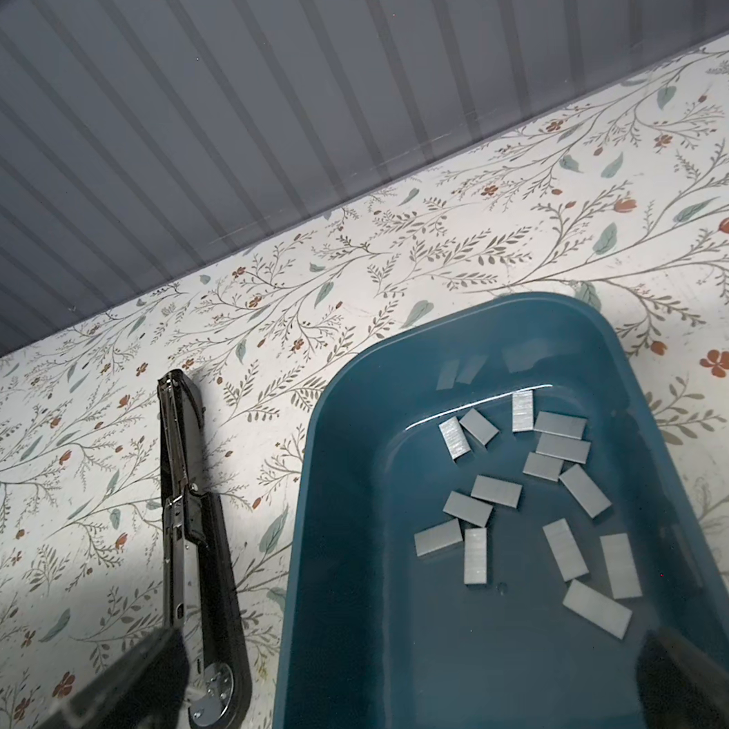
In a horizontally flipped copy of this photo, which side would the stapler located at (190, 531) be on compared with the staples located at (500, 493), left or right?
right
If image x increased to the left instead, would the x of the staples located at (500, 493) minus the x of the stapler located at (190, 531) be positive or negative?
negative
